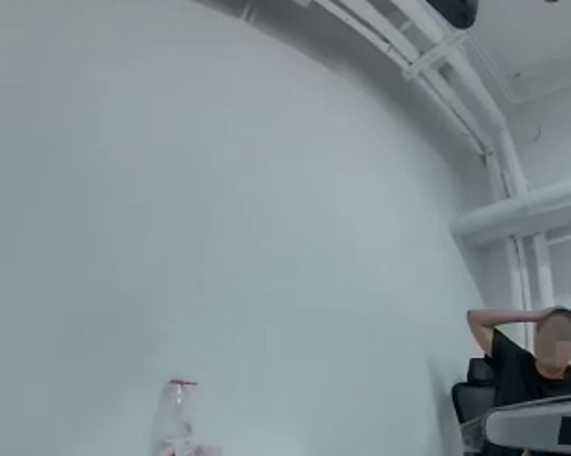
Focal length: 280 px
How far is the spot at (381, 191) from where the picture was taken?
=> Approximately 1541 millimetres
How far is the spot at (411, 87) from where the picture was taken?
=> Approximately 2333 millimetres
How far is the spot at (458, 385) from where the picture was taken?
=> Approximately 1267 millimetres
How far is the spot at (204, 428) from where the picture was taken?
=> Approximately 670 millimetres
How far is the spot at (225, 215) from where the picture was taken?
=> Approximately 982 millimetres
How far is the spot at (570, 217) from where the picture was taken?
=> Approximately 1375 millimetres
